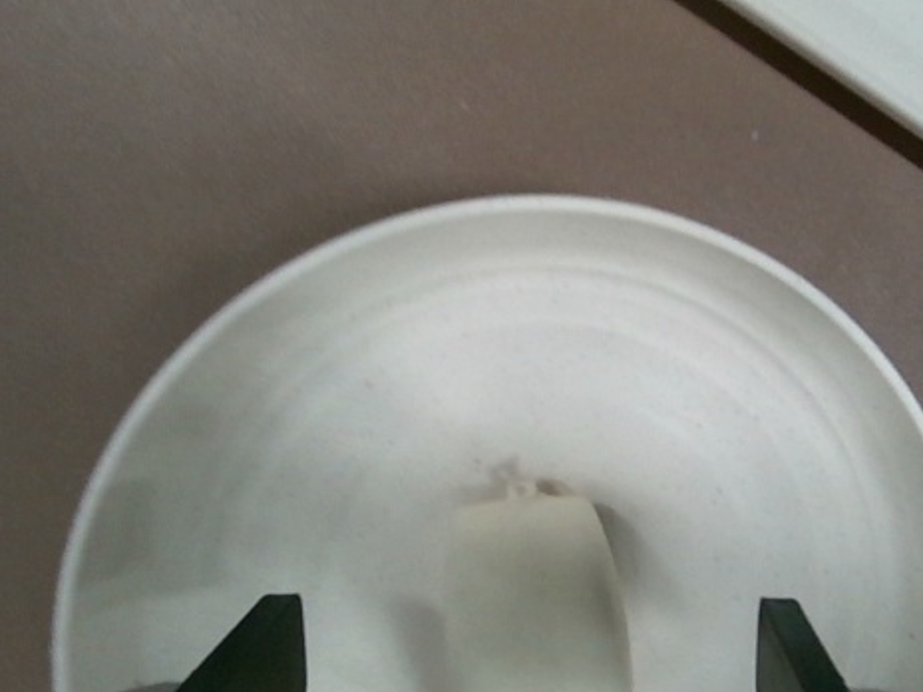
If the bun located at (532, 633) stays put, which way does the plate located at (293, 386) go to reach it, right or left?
Right

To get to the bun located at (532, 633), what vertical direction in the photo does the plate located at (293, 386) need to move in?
Down

